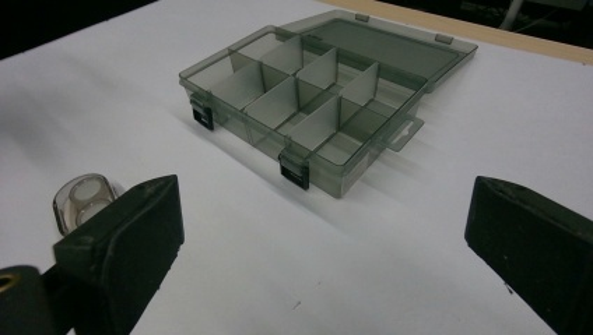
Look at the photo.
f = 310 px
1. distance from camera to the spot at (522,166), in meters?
0.245 meters
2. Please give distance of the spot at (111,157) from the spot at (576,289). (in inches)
12.7 inches
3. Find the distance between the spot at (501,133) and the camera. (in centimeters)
27.1 centimeters
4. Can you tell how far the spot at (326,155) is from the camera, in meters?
0.266 meters
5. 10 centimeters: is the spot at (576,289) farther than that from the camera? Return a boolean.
false
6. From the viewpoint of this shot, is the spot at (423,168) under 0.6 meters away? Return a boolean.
true
